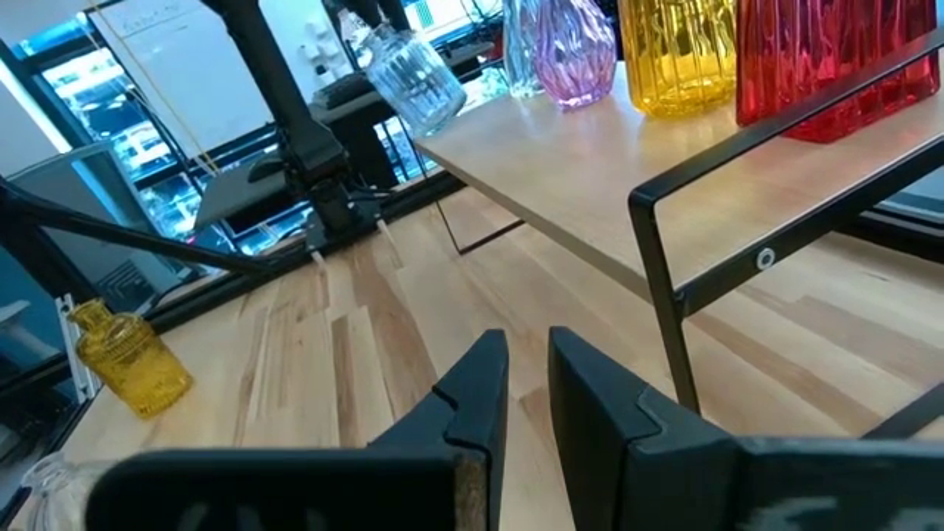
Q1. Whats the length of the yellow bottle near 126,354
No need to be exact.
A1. 13 cm

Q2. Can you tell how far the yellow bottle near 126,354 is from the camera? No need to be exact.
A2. 48 cm

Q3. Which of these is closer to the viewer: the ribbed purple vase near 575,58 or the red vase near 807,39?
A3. the red vase

